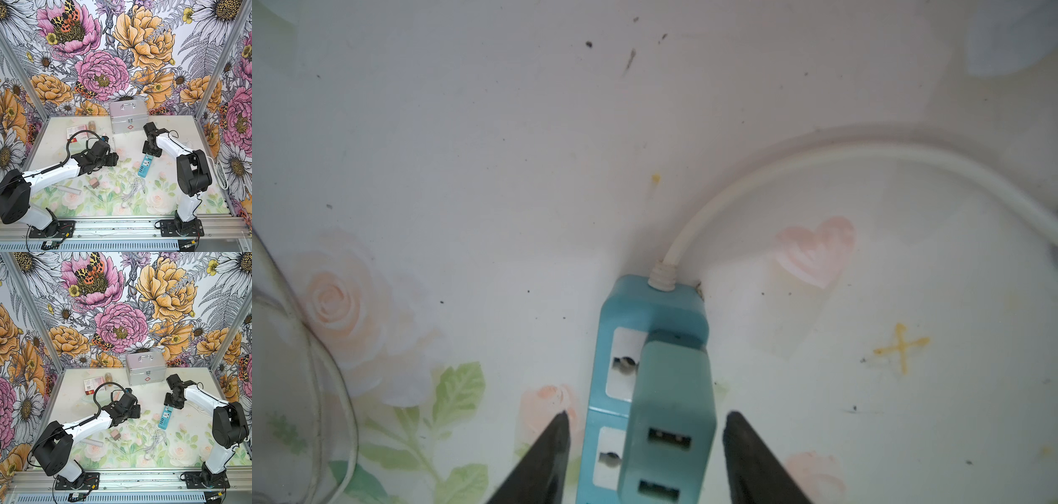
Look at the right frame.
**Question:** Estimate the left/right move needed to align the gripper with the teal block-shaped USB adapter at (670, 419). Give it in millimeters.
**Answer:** right by 6 mm

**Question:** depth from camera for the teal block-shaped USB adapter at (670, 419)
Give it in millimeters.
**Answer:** roughly 83 mm

